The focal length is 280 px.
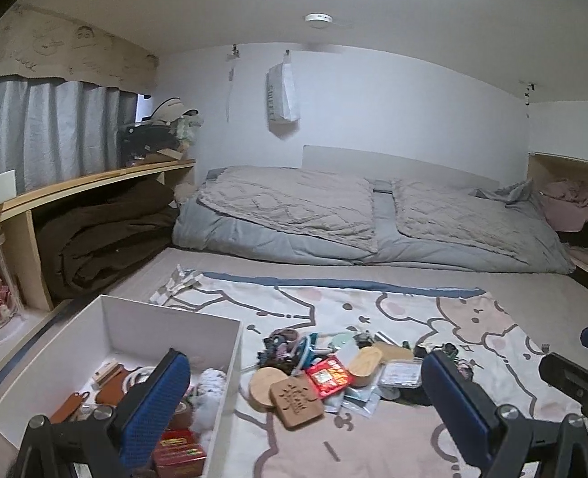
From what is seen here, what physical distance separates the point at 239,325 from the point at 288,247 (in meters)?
0.598

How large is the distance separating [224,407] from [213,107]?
1.387m

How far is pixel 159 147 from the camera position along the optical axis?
1.128 m

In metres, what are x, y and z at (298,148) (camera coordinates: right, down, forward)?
(0.018, -0.450, 1.327)

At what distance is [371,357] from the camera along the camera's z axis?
0.433 m

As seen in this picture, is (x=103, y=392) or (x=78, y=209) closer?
(x=103, y=392)

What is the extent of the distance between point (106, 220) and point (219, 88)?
968 mm

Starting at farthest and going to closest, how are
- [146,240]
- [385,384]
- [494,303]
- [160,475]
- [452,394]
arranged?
[146,240], [494,303], [385,384], [160,475], [452,394]

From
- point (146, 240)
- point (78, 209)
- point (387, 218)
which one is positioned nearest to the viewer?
point (78, 209)

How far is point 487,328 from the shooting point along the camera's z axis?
55.8 cm

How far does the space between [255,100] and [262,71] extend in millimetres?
164

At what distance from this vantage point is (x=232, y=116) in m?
1.290

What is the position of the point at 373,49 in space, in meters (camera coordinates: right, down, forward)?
(0.385, -0.981, 1.129)

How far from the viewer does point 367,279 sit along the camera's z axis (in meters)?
0.880

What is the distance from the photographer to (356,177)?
1.254 metres

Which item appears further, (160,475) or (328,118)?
(328,118)

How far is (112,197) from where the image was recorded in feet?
2.505

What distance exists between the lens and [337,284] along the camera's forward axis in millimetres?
729

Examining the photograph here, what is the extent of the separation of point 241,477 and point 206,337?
0.218 metres

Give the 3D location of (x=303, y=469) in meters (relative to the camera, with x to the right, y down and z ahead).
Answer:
(0.009, 0.283, 0.256)

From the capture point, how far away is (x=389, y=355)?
449mm

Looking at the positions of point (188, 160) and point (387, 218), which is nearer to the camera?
point (387, 218)

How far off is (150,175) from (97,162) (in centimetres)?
30.0
